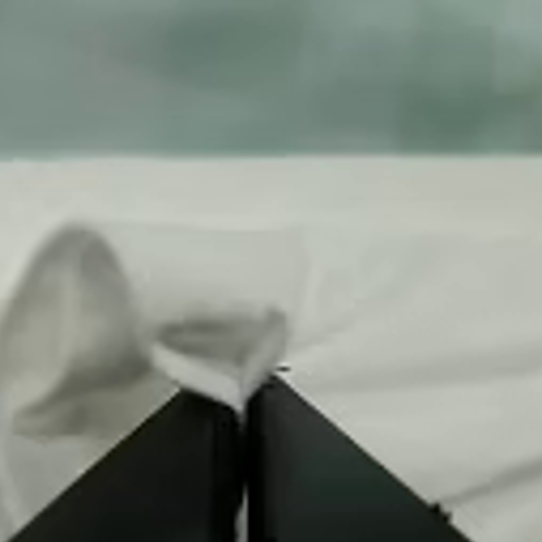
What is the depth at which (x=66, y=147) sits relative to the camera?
204 millimetres

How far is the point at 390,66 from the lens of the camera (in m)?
0.27

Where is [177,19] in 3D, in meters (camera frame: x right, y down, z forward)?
(-0.020, -0.054, 0.219)

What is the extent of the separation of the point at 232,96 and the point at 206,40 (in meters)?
0.01

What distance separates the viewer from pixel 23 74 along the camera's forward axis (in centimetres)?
19.5

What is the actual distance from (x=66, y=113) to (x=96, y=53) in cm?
1.4

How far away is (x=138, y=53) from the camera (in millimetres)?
214

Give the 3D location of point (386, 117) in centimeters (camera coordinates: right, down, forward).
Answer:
(3.0, -4.1, 27.1)

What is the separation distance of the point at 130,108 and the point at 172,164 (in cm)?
1.6

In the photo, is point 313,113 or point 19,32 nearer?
point 19,32

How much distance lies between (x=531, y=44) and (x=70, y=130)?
6.53 inches

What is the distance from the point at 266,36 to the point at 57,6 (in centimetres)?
5.6

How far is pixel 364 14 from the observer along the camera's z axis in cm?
26.0

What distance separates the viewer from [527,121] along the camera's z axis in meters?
0.32

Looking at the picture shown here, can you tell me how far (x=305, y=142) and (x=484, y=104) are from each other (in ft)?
0.25

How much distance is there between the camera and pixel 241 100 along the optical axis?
0.23m

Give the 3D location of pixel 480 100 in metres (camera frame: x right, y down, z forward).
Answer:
(0.061, -0.050, 0.298)

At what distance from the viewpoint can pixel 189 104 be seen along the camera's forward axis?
0.23 m

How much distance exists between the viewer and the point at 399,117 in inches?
10.80
